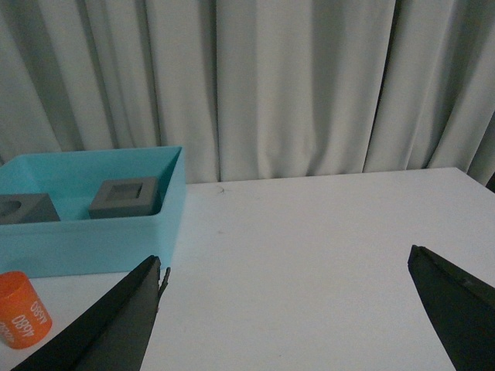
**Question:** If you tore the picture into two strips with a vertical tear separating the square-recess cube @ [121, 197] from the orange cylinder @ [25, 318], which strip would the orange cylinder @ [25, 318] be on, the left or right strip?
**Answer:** left

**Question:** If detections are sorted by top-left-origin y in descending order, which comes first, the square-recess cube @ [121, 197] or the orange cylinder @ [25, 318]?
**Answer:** the orange cylinder

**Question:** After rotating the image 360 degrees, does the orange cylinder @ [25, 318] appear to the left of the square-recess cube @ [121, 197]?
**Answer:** yes

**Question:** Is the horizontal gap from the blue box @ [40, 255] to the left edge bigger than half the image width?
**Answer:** no

